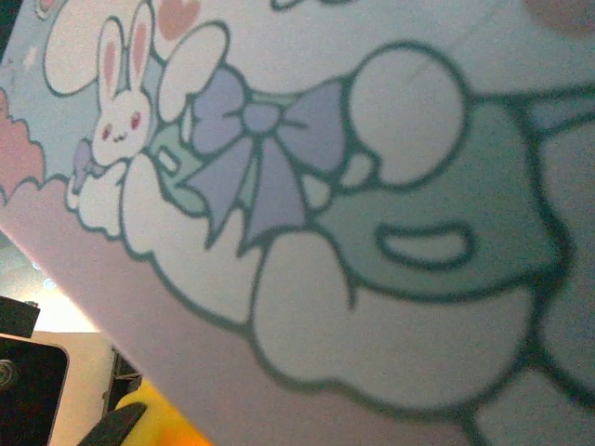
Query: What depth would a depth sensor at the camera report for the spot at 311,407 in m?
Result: 0.078
